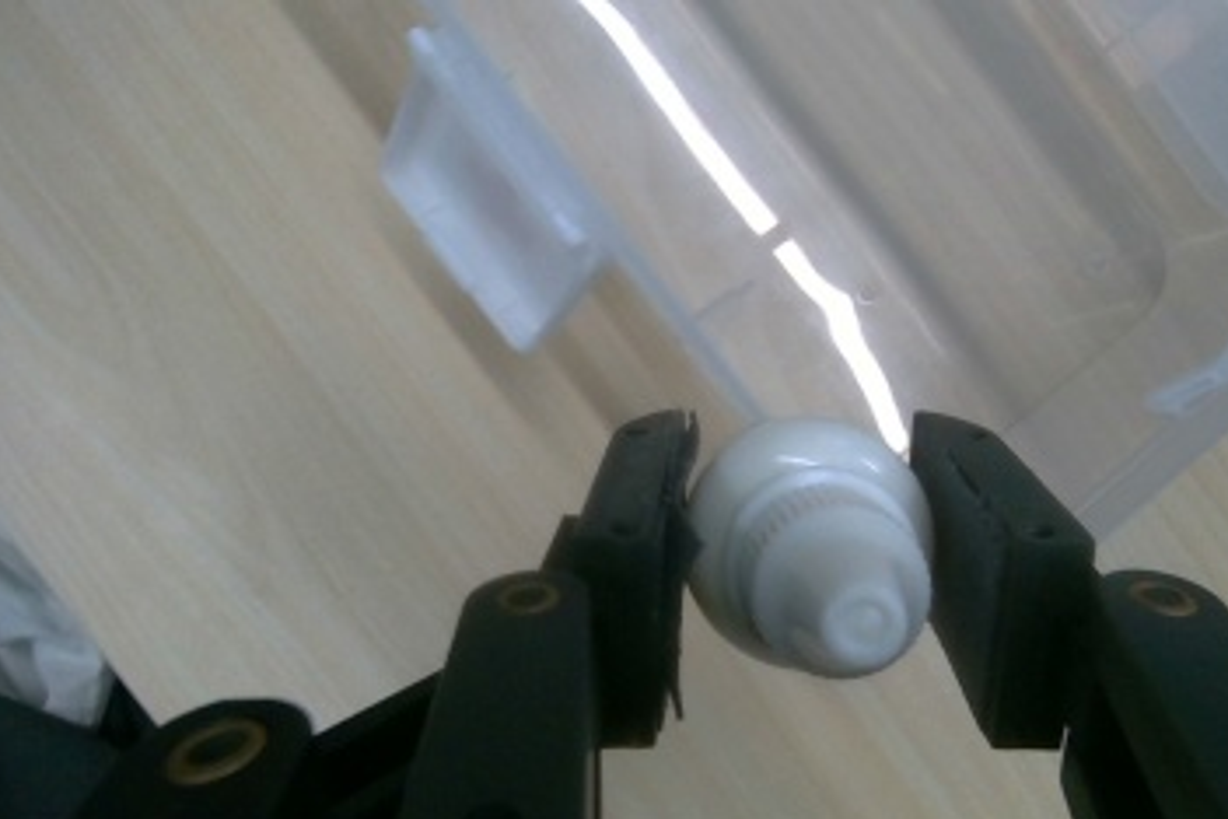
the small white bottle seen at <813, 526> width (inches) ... 1.0
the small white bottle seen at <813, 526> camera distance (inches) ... 3.0
